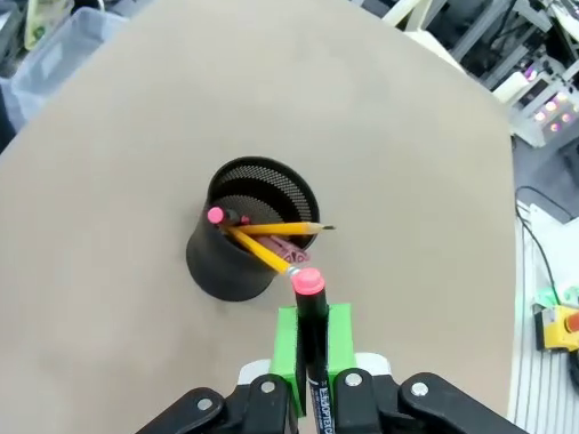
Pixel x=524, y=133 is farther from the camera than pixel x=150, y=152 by 1.86 m.
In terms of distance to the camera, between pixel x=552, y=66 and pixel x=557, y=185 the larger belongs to pixel x=557, y=185.
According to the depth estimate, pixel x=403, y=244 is 0.45 m from the camera.
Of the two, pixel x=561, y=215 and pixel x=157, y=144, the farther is pixel x=561, y=215.
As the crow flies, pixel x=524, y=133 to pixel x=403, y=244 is 2.31 m.
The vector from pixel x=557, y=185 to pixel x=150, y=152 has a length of 2.68 m.
